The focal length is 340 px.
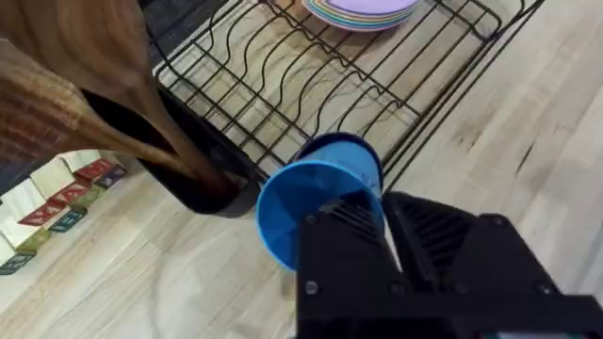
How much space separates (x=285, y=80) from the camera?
42.5 centimetres

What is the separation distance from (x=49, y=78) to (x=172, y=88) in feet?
0.698

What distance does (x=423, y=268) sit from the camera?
13.3 centimetres

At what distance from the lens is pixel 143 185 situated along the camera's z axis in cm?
37.9

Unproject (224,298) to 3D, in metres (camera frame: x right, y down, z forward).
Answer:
(-0.076, 0.128, 0.351)

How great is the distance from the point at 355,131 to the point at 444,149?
4.29 inches

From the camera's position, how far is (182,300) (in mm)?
349

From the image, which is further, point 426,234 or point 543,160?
point 543,160

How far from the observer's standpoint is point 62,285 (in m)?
0.346

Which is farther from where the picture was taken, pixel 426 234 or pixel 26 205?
pixel 26 205

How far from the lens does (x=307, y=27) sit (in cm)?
44.6

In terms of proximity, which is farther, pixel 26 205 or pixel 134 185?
pixel 134 185

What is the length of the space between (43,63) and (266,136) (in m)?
0.237

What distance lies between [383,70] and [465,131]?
12.7 cm

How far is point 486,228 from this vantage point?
15.1 centimetres

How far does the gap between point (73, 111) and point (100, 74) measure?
0.030m

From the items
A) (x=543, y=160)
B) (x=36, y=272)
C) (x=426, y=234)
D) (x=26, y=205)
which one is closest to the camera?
(x=426, y=234)

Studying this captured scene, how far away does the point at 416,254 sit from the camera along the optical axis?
14.1cm

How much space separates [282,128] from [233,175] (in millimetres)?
107

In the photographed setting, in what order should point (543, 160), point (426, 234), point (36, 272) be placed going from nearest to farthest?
point (426, 234)
point (36, 272)
point (543, 160)

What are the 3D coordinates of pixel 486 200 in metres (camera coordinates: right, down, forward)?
(0.219, 0.032, 0.399)

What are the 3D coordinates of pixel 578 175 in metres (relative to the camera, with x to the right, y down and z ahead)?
(0.338, 0.003, 0.415)

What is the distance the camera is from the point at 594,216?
40.2cm
